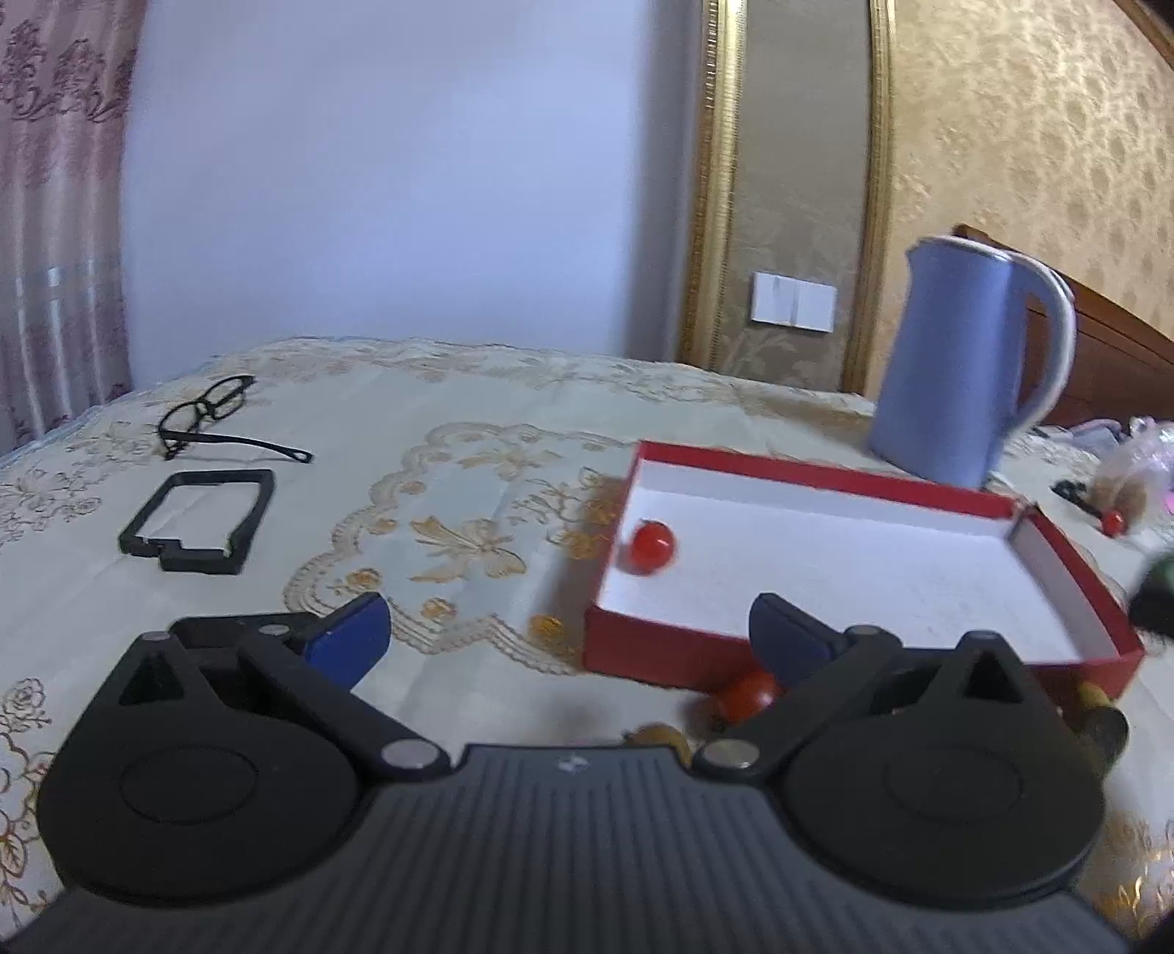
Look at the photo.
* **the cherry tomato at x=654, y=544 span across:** 0.023 meters
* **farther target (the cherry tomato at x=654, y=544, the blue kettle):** the blue kettle
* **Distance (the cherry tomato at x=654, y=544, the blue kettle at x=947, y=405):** 0.351 meters
